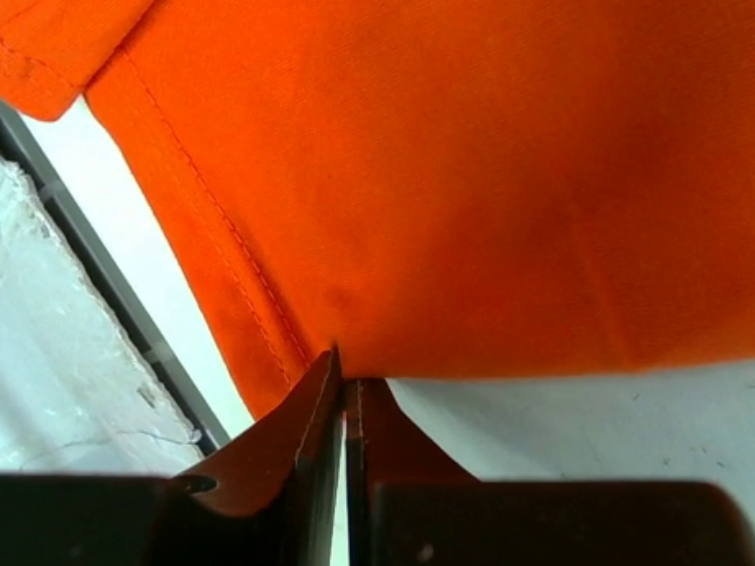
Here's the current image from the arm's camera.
* **tool tip to the fabric at column 437, row 133 along axis:** 8 mm.
* **the fabric at column 437, row 133 horizontal offset from tool tip:** Right by 17 mm.
